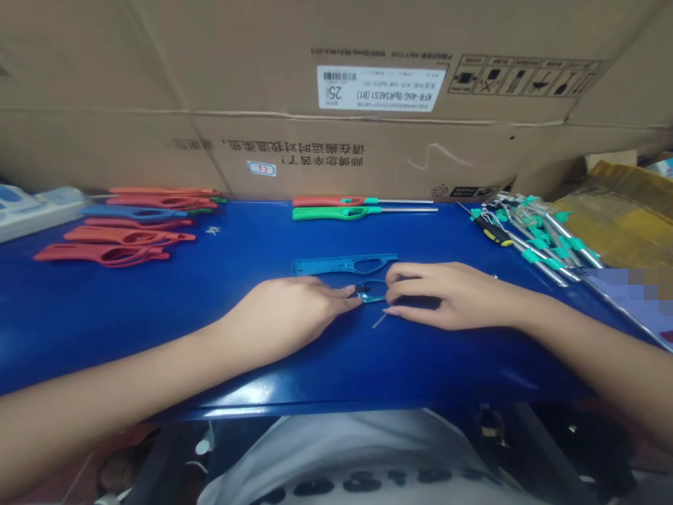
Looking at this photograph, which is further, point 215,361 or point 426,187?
point 426,187

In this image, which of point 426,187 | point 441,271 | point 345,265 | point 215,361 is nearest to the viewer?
point 215,361

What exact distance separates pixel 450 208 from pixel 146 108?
0.498 metres

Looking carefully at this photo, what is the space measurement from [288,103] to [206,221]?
10.05 inches

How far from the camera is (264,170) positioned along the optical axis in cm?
37.4

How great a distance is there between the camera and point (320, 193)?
412 millimetres

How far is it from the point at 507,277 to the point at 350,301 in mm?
249

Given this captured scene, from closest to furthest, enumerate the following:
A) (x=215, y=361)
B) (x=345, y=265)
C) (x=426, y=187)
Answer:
(x=215, y=361)
(x=345, y=265)
(x=426, y=187)

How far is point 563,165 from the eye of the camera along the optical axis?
1.226ft

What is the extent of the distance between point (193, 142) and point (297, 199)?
17.6 centimetres

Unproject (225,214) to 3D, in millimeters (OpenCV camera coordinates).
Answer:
(-193, -88, 403)

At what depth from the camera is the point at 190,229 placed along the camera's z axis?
0.366 m

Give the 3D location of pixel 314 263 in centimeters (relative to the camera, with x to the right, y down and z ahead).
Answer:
(-2.9, 2.0, 31.6)

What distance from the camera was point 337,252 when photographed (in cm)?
33.2

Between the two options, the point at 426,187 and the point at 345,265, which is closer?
the point at 345,265

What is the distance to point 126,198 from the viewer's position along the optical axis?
0.369 meters

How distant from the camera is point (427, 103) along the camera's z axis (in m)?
0.275

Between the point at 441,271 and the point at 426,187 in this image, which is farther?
the point at 426,187

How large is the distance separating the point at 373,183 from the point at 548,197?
380 millimetres

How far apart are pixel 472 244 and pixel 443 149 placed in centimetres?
19.9

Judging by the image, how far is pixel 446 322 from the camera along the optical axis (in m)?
0.217

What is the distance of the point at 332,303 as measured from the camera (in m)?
0.194

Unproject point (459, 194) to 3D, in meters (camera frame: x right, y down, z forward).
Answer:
(0.237, -0.147, 0.422)
